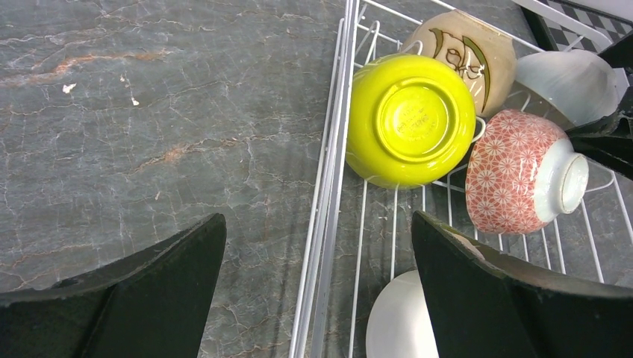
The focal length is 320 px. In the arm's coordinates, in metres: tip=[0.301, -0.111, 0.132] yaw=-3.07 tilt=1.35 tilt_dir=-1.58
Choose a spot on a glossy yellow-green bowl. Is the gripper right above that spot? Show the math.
Glossy yellow-green bowl: pixel (412, 111)
Going straight down, the gripper lands at: (268, 267)
Offset right in the image ≈ 0.076 m
Offset up in the image ≈ 0.091 m
Image right, in the arm's axes = (cos(yaw), sin(yaw)) = (cos(-3.07), sin(-3.07)) = (-0.997, -0.072)
Image up, in the arm's axes = (-sin(yaw), cos(yaw)) = (0.072, -0.997)
Move = offset right · image right + offset up · image up = 0.076 · (-0.997, -0.072) + 0.091 · (0.072, -0.997) = (-0.069, -0.096) m
Goal = tip + move = (0.301, -0.111) + (-0.069, -0.096) = (0.232, -0.207) m
Length of the move = √((-0.069)² + (-0.096)²) = 0.118 m
Lined up (within 0.02 m)? 0.118 ≥ 0.02, so no
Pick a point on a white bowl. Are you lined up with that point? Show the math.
White bowl: pixel (401, 337)
Going straight down, the gripper lands at: (268, 267)
Offset right in the image ≈ 0.077 m
Offset up in the image ≈ -0.051 m
Image right, in the arm's axes = (cos(yaw), sin(yaw)) = (cos(-3.07), sin(-3.07)) = (-0.997, -0.072)
Image up, in the arm's axes = (-sin(yaw), cos(yaw)) = (0.072, -0.997)
Move = offset right · image right + offset up · image up = 0.077 · (-0.997, -0.072) + (-0.051) · (0.072, -0.997) = (-0.080, 0.045) m
Goal = tip + move = (0.301, -0.111) + (-0.080, 0.045) = (0.221, -0.066) m
Length of the move = √((-0.080)² + 0.045²) = 0.092 m
Lined up (within 0.02 m)? 0.092 ≥ 0.02, so no
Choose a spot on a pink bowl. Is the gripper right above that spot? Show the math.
Pink bowl: pixel (528, 173)
Going straight down, the gripper lands at: (268, 267)
Offset right in the image ≈ 0.176 m
Offset up in the image ≈ 0.060 m
Image right, in the arm's axes = (cos(yaw), sin(yaw)) = (cos(-3.07), sin(-3.07)) = (-0.997, -0.072)
Image up, in the arm's axes = (-sin(yaw), cos(yaw)) = (0.072, -0.997)
Move = offset right · image right + offset up · image up = 0.176 · (-0.997, -0.072) + 0.060 · (0.072, -0.997) = (-0.171, -0.072) m
Goal = tip + move = (0.301, -0.111) + (-0.171, -0.072) = (0.130, -0.183) m
Length of the move = √((-0.171)² + (-0.072)²) = 0.186 m
Lined up (within 0.02 m)? 0.186 ≥ 0.02, so no
